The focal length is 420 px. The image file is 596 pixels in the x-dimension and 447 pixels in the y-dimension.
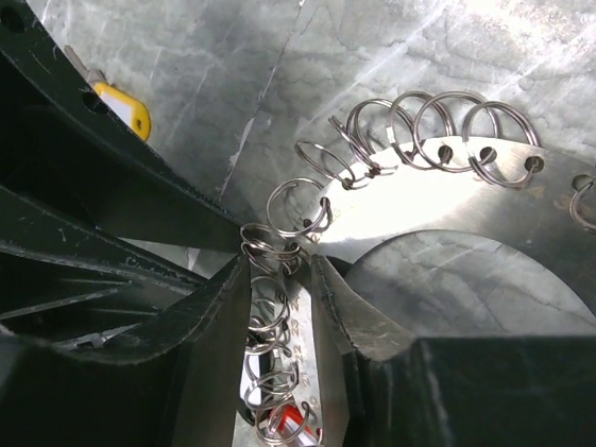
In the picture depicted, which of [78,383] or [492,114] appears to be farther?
[492,114]

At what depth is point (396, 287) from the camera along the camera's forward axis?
0.140 meters

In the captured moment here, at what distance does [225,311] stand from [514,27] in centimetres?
10.3

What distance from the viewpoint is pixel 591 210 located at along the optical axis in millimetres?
103

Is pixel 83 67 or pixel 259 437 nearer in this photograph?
pixel 259 437

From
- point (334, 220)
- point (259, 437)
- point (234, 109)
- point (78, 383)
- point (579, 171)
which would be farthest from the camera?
point (259, 437)

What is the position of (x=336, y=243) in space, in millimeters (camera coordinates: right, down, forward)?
(14, 7, 150)

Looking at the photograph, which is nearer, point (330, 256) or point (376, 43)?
point (376, 43)

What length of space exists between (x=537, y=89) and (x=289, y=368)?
13.5 centimetres

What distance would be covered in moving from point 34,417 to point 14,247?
0.093 meters

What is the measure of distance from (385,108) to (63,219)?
10.4 cm

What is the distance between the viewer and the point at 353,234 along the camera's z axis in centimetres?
14.5

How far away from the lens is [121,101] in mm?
210

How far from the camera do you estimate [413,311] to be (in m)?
0.138

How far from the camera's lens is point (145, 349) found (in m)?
0.069

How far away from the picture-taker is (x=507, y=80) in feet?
0.358

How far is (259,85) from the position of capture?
0.523ft

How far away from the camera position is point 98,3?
215mm

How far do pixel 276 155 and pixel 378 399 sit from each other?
0.399 ft

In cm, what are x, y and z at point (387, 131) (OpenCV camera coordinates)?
(2.8, -2.9, 13.2)

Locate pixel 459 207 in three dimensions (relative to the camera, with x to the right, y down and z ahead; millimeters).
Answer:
(47, -5, 122)

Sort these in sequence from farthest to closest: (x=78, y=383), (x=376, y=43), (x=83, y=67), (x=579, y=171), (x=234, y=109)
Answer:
(x=83, y=67), (x=234, y=109), (x=376, y=43), (x=579, y=171), (x=78, y=383)
